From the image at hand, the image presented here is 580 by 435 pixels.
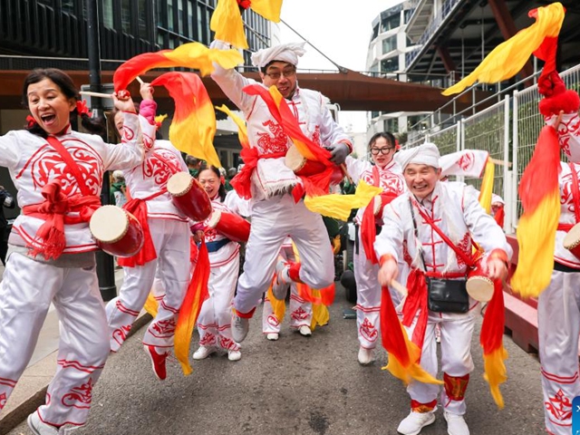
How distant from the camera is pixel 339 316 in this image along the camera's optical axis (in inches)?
231

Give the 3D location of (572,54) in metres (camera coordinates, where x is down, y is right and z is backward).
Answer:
(-5.64, 9.77, -18.34)

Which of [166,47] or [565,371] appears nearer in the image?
[565,371]

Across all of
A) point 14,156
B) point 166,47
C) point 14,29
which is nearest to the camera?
point 14,156

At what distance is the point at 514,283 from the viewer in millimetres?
2391

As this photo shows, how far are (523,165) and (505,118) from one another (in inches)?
29.1

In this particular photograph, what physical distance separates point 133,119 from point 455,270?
2094 millimetres

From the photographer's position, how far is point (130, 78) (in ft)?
10.5

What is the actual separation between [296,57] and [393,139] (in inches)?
67.2

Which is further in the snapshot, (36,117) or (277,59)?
(277,59)

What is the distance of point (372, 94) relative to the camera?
21.0 meters

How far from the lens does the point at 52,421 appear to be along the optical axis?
2585 millimetres

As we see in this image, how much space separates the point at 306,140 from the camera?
11.5 feet

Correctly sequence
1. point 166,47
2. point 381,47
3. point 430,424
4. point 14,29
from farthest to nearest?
1. point 381,47
2. point 166,47
3. point 14,29
4. point 430,424

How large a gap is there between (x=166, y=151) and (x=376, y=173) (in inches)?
77.9

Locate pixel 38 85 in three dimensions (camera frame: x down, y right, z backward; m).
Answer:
(-0.66, -1.26, -2.53)

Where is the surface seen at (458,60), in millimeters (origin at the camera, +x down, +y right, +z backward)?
(-7362, 7851, -24529)

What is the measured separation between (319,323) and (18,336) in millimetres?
3399

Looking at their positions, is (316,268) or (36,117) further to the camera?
(316,268)

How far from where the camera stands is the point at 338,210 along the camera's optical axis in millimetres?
3374

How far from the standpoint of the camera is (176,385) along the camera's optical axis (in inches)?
149

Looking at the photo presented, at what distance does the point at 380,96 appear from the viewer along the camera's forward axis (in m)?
21.0

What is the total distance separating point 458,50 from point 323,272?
852 inches
